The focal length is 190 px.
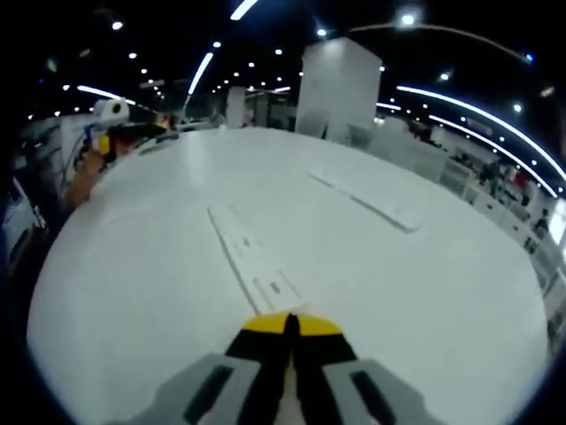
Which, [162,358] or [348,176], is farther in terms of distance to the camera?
[348,176]

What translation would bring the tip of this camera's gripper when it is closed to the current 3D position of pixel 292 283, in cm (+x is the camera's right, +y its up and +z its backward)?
(-0.9, 0.8, -1.9)

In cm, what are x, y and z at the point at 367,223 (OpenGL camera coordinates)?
(10.5, 0.3, -23.5)

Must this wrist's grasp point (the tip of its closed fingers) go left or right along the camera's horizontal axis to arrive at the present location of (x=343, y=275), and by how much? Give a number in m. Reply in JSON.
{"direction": "right", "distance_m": 0.037}

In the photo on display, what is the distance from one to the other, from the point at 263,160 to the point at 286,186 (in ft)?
0.590

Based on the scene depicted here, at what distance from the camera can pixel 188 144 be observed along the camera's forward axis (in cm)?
69.4

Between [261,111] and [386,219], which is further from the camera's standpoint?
[261,111]

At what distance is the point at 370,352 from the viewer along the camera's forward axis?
0.315 feet

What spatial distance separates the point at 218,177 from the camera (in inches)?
13.15

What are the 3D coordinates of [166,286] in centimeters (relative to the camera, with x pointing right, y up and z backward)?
(-10.4, -5.1, -12.6)

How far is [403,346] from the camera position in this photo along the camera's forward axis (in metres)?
0.096

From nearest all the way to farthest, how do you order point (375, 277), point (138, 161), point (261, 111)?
1. point (375, 277)
2. point (138, 161)
3. point (261, 111)

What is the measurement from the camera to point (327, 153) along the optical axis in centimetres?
60.6

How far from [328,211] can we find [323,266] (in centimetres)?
10.8

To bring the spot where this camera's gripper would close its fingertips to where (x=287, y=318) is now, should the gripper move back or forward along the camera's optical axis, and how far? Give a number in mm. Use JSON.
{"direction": "back", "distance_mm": 29}

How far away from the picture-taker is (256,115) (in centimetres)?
485.8

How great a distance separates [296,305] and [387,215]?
0.691 ft

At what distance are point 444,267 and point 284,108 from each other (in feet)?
16.712

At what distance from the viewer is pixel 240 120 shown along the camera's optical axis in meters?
5.099

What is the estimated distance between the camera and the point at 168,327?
97mm

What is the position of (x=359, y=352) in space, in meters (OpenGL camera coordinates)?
(0.047, -0.086, -0.097)

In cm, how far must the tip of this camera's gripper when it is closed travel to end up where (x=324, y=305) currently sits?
1.6

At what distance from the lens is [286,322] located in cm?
9.5

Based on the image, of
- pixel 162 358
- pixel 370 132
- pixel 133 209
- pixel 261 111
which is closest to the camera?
pixel 162 358

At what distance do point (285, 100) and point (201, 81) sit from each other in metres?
2.865

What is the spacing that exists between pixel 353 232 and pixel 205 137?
0.969 metres
